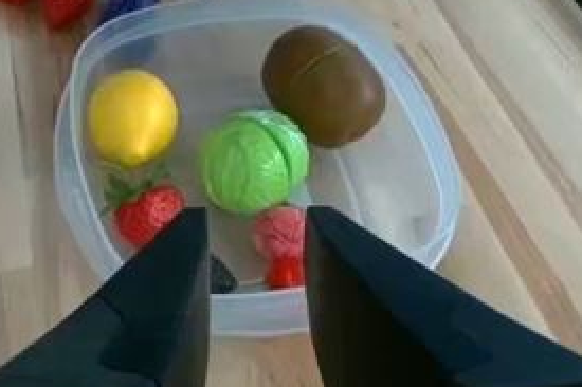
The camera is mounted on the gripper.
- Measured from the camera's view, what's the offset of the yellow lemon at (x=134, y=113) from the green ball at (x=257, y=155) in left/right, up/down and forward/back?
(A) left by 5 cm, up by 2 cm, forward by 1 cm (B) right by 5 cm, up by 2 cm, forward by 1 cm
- A
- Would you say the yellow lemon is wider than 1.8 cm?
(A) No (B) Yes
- B
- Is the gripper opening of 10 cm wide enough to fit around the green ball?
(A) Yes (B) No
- A
